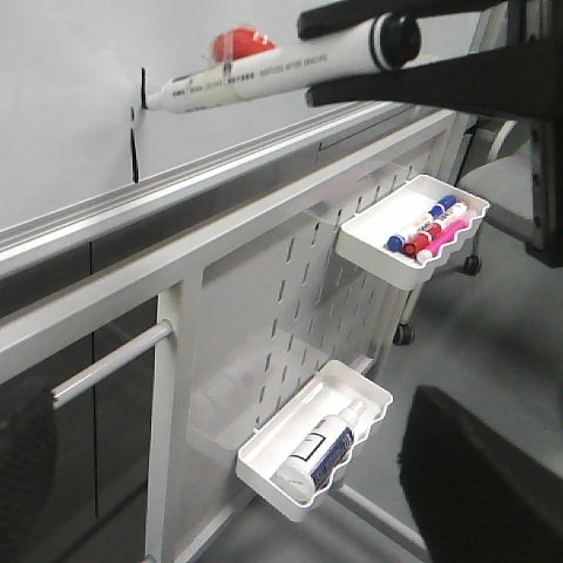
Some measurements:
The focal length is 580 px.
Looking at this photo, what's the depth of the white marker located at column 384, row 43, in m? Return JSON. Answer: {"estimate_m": 0.172}
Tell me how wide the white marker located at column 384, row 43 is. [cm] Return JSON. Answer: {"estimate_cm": 1.5}
